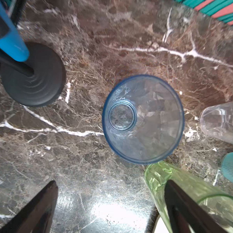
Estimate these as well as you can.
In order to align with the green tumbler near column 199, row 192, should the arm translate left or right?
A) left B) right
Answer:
B
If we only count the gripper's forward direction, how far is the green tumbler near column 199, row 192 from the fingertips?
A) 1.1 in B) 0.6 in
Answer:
A
